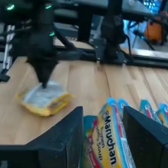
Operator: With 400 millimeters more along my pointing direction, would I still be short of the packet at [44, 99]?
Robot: No
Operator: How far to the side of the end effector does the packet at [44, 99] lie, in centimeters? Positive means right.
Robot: -12.4
